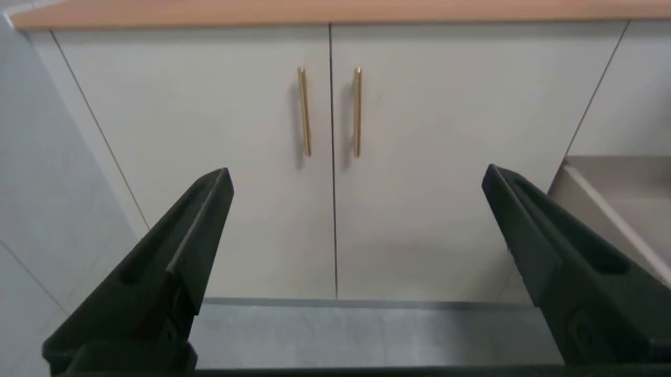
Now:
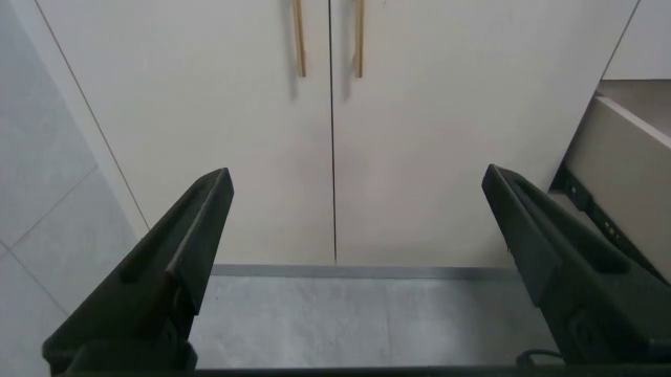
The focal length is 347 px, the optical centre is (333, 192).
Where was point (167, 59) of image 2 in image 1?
[190, 137]
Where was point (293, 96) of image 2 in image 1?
[299, 166]
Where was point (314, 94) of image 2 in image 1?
[317, 164]
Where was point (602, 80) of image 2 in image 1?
[569, 151]
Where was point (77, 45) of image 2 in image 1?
[112, 126]
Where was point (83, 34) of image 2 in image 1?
[118, 118]
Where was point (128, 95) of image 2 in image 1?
[154, 164]
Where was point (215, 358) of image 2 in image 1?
out of view
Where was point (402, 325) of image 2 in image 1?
[396, 352]
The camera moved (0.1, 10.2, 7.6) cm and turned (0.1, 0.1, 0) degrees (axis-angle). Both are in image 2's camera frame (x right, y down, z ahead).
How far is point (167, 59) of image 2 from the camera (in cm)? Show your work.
In image 1: (190, 137)
Lens distortion: small
Without the rotation = (190, 137) rotated by (-0.1, -0.1, 0) degrees = (189, 138)
Parallax in y = 138 - 59 = 79 px
Pixels from centre = 138 - 192 = -54 px
Depth = (focal length × move down - pixels from centre × move ahead) / parallax = (347 × 10.2 - (-54) × 7.6) / 79 = (3539.4 - (-410.4)) / 79 = 3949.8 / 79 = 50.0 cm
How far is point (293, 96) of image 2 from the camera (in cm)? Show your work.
In image 1: (299, 166)
Lens distortion: small
Without the rotation = (299, 166) rotated by (-0.1, -0.1, 0) degrees = (298, 167)
Parallax in y = 167 - 96 = 71 px
Pixels from centre = 167 - 192 = -25 px
Depth = (focal length × move down - pixels from centre × move ahead) / parallax = (347 × 10.2 - (-25) × 7.6) / 71 = (3539.4 - (-190)) / 71 = 3729.4 / 71 = 52.5 cm
